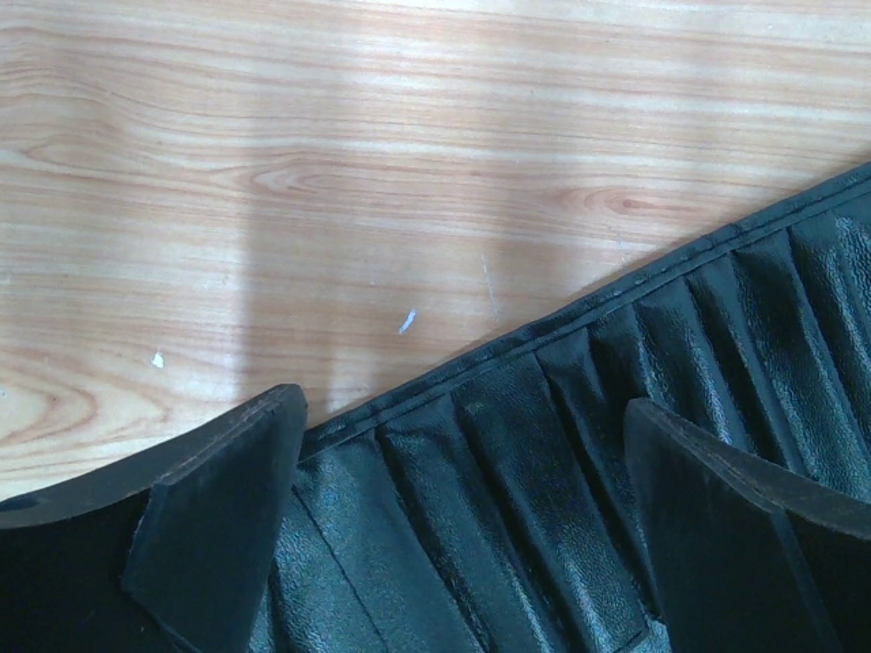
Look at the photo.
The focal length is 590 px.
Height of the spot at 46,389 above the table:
0 millimetres.
